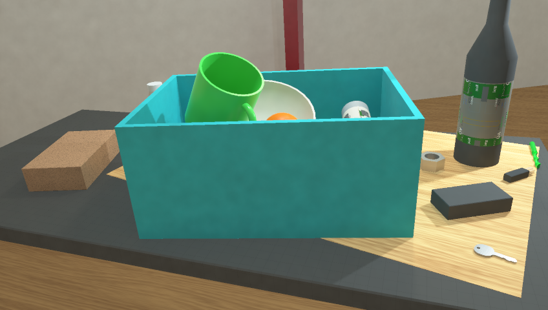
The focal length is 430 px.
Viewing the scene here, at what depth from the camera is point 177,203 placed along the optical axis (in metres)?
0.58

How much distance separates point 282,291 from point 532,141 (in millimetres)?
587

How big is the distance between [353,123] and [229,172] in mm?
169

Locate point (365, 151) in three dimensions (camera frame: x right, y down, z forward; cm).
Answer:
(11.3, -0.4, 52.9)

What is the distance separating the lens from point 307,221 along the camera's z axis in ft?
1.90

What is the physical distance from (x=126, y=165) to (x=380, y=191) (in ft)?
1.09

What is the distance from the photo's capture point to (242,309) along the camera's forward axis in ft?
5.32

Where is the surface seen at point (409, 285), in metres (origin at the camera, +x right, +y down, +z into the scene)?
(0.156, 0.151, 0.496)

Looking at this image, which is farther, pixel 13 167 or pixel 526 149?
pixel 13 167

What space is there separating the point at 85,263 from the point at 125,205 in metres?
1.43

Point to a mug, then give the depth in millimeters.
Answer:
(229, 80), 630 millimeters

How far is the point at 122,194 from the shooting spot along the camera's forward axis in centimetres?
73.3

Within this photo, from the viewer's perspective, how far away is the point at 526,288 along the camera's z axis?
18.98 inches

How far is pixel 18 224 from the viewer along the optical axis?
66.3cm

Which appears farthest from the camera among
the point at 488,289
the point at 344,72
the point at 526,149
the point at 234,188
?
the point at 526,149

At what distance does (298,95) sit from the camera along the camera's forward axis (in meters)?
0.67

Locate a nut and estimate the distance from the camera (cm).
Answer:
(432,161), 73.6 cm

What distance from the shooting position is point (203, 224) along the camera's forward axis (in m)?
0.59

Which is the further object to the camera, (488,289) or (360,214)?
(360,214)

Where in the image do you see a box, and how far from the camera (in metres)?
(471, 200), 0.610 metres
